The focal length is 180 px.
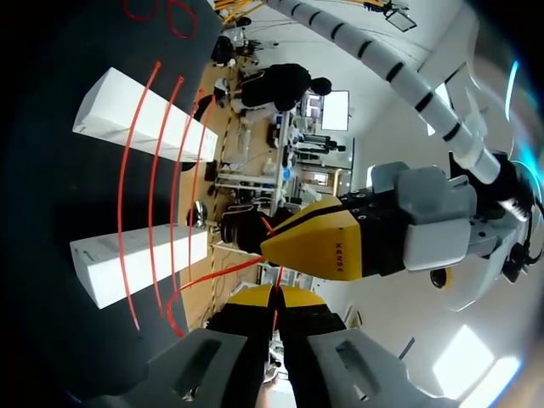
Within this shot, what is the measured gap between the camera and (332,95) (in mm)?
1973

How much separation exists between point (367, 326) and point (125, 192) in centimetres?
379.4

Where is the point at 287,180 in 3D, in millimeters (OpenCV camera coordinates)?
(124, -302, 1965)

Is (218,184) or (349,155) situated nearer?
(218,184)

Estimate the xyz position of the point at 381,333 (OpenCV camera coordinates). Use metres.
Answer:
(1.672, 2.006, 1.966)

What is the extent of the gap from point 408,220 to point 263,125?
11.941 ft

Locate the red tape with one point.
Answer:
(217, 274)

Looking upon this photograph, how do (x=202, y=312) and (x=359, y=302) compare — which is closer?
(x=202, y=312)

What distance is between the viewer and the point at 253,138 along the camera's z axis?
292.8 cm

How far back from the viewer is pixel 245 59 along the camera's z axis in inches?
72.30

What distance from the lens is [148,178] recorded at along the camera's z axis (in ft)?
0.987

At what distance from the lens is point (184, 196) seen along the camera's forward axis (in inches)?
57.26

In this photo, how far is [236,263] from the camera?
2.944 meters

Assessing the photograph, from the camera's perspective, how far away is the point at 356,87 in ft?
8.458

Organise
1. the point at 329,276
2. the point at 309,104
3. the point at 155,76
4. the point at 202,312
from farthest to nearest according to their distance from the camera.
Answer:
the point at 309,104 → the point at 202,312 → the point at 155,76 → the point at 329,276

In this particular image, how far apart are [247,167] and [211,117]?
1.307 m

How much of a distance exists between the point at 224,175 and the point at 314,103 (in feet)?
5.011

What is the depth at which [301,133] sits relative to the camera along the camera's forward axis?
1.834 metres
